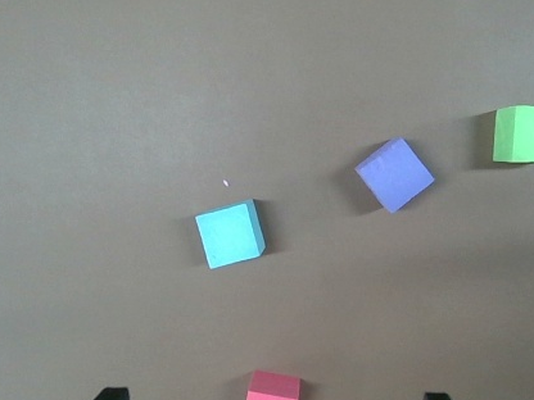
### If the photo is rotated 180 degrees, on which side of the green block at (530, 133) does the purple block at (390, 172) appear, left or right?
right

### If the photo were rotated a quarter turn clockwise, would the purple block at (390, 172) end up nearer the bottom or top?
bottom

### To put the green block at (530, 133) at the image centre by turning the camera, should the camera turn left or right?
right

